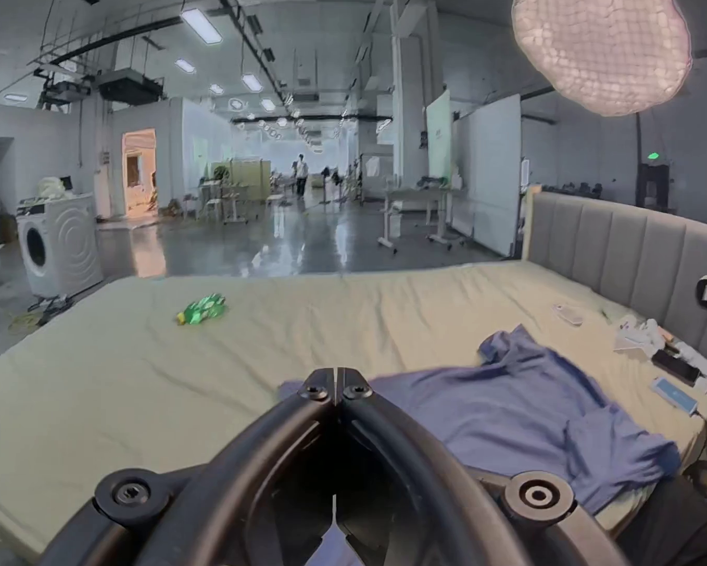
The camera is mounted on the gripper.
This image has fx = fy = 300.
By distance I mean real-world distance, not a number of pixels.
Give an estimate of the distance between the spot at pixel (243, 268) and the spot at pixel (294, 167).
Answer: 461.8 centimetres
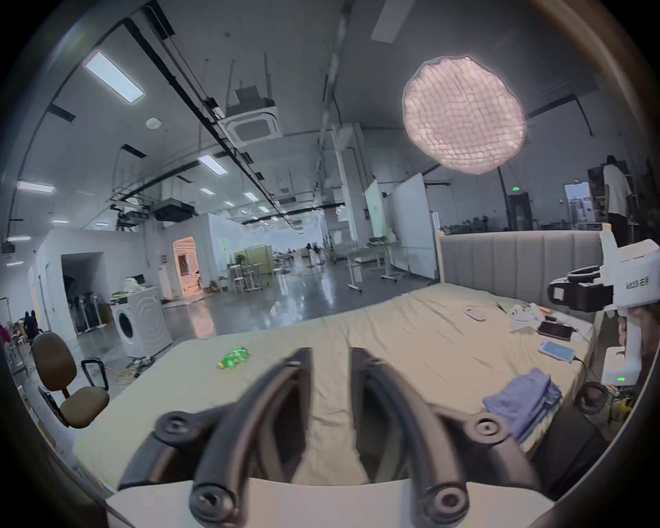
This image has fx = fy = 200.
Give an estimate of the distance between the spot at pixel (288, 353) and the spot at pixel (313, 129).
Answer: 718.5 centimetres
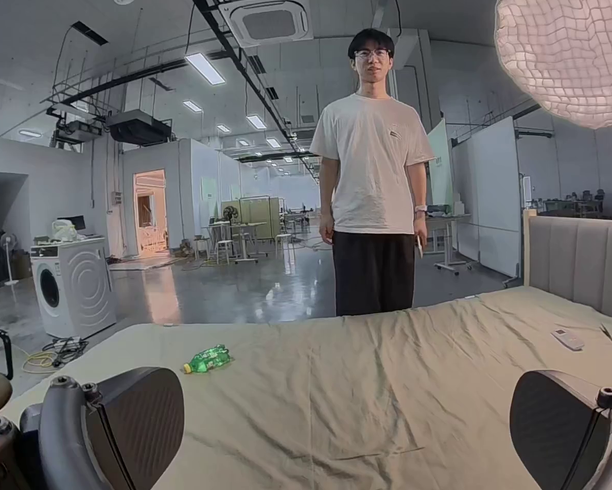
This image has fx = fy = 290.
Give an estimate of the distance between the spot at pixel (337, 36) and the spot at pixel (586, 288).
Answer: 728.0 centimetres
